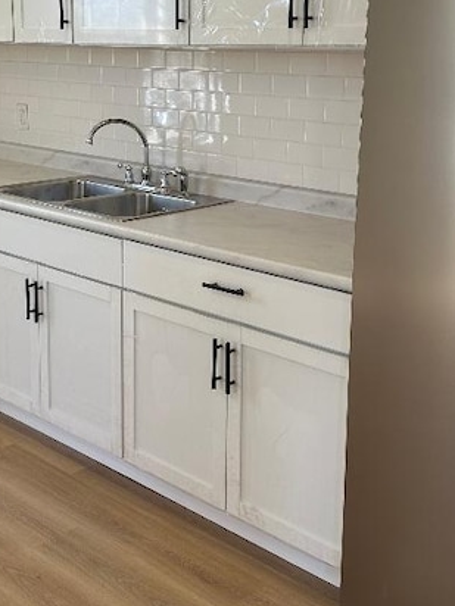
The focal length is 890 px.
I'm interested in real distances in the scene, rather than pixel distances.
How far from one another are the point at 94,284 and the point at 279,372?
0.81m

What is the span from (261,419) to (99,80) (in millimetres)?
1858

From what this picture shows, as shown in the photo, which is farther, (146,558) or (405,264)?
(146,558)

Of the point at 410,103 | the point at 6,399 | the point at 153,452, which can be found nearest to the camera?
the point at 410,103

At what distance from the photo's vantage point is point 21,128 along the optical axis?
4217mm

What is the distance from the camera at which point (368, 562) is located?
2318 mm

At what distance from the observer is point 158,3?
2.93 metres

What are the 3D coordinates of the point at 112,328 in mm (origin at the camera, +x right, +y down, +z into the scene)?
(-386, 84, 2999)

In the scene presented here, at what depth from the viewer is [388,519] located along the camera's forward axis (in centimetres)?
224

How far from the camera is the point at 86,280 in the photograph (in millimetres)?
3045

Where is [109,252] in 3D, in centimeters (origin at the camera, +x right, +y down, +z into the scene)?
(-39, -17, 293)

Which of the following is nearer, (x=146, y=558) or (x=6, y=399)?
(x=146, y=558)

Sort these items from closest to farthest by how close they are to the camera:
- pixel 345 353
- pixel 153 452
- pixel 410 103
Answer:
pixel 410 103 → pixel 345 353 → pixel 153 452

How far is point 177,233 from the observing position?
2.77 meters

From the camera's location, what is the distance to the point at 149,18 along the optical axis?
2977 millimetres

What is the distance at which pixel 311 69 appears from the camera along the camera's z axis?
3.00m

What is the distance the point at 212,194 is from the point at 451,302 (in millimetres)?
1574

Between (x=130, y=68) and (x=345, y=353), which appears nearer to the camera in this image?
(x=345, y=353)

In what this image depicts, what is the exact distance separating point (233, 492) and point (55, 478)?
0.78 meters

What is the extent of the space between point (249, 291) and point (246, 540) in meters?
0.83

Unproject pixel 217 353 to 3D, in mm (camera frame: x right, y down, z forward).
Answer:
(-32, 147, 2670)

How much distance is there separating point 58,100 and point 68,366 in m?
1.41

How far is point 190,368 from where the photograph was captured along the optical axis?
2774mm
